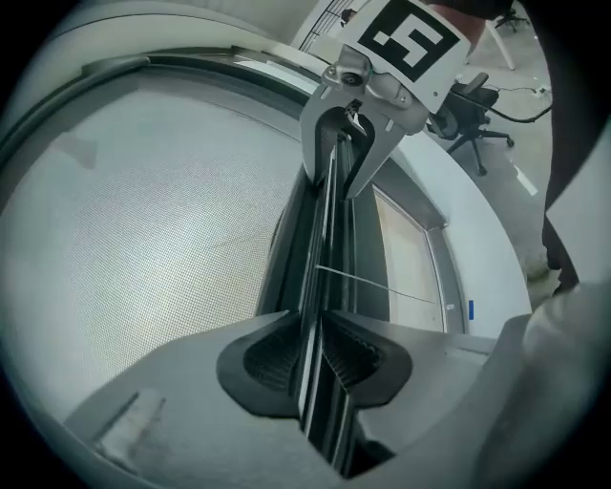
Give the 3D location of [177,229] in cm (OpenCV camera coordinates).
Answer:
(-16.0, -1.2, 14.1)

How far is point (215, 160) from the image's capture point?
208 mm

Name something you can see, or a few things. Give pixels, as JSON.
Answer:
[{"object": "bar", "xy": [319, 287]}]

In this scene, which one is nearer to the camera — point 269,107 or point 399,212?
point 269,107

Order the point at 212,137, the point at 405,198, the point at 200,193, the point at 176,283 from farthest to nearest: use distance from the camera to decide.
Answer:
1. the point at 405,198
2. the point at 212,137
3. the point at 200,193
4. the point at 176,283

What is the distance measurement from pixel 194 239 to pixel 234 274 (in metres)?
0.066

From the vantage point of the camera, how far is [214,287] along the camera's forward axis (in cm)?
14.1

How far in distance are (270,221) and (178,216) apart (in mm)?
128

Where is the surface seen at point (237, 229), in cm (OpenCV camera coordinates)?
(-9.4, -1.3, 18.2)

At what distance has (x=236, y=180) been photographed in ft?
0.698

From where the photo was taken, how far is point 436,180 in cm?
57.8

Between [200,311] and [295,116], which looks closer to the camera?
[200,311]

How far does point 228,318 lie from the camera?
135 mm

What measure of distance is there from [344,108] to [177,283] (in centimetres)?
24.8

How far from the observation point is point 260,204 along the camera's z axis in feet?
0.710

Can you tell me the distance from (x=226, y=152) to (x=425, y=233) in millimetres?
871

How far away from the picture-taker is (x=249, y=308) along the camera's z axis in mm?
150

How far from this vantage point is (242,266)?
0.545ft
